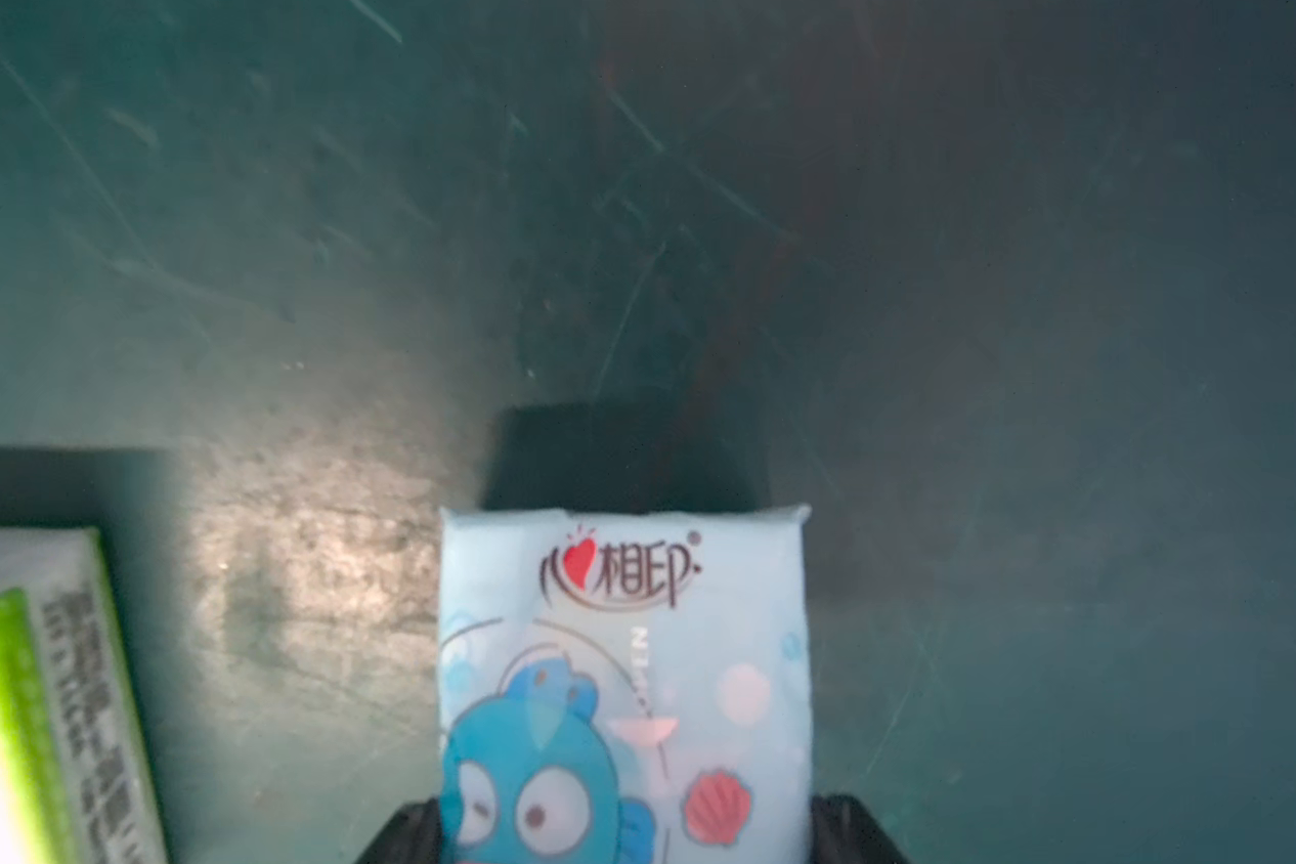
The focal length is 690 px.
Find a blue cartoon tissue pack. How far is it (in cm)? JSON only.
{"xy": [622, 660], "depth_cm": 9.5}
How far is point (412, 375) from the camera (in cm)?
11.4
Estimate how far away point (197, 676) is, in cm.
12.6
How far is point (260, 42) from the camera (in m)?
0.10
